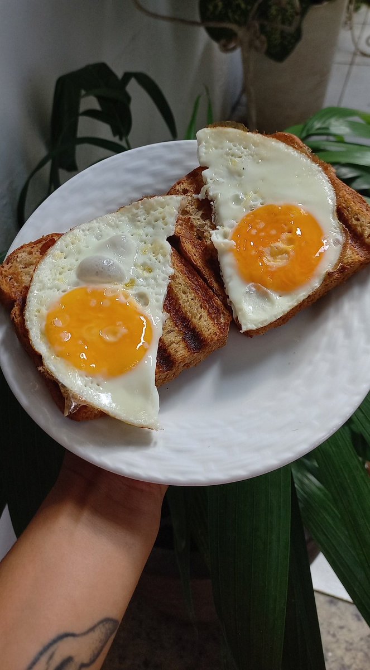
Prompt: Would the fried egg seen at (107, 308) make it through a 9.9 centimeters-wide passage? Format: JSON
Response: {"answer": true}

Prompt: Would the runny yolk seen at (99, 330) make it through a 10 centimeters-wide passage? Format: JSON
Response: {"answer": true}

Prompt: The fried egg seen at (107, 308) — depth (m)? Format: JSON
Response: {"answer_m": 0.323}

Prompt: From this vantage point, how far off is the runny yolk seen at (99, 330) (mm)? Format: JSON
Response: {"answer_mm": 318}

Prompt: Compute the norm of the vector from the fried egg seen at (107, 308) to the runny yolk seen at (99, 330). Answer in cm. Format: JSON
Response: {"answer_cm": 1.2}

